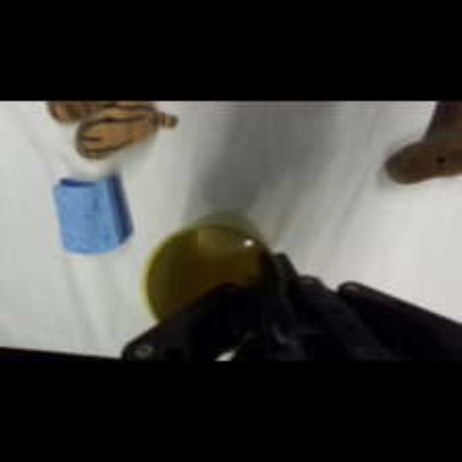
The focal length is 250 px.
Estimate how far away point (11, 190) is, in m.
0.28
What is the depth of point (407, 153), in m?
0.25
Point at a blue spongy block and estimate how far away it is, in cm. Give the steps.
Location: (93, 217)
Edge pixels: (88, 184), (100, 253)
Size in the image = sqrt((100 - 88)^2 + (253 - 184)^2) = 70 px
Real size ≈ 7.1 cm
Distance from the camera = focal length * real size / size in the image = 250 * 7.1 / 70 = 25.4 cm
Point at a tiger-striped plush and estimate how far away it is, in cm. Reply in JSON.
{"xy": [108, 126], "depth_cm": 20.3}
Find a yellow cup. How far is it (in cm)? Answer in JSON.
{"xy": [174, 277], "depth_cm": 17.2}
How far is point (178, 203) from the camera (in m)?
0.29
